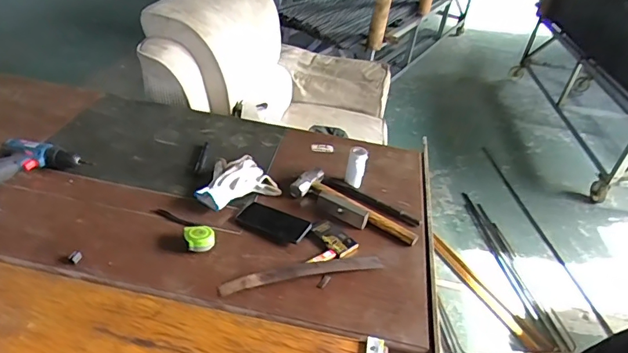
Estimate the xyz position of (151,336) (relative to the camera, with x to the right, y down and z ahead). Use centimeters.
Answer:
(-27.0, 26.5, 76.7)

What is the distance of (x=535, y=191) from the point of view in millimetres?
2684

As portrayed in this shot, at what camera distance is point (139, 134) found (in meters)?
1.238

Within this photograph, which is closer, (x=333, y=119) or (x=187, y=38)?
(x=187, y=38)

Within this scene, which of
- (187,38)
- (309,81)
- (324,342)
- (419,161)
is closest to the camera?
(324,342)

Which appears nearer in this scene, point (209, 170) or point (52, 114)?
point (209, 170)

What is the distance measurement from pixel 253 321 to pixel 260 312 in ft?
0.089

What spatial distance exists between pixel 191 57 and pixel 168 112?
30.5 cm

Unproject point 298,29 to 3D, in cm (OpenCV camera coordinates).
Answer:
(-8.6, -82.2, 258.6)

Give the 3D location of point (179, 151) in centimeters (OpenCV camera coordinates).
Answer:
(-34.8, -6.5, 119.4)

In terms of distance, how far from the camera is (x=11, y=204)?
96.8 centimetres

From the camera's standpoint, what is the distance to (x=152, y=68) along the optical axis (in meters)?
1.515

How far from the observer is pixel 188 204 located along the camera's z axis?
1.023 metres

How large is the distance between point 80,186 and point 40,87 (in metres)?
0.497

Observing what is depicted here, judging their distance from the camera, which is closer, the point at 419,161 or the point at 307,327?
the point at 307,327

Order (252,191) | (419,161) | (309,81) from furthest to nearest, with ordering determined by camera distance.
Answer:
(309,81), (419,161), (252,191)

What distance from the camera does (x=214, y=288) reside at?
85.2 cm

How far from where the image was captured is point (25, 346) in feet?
2.390

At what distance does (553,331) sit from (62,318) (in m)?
1.743

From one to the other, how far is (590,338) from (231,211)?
1591 mm

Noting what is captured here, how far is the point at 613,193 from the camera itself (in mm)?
2479

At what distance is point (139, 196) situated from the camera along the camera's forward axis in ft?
3.456

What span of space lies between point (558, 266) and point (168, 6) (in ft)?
6.448
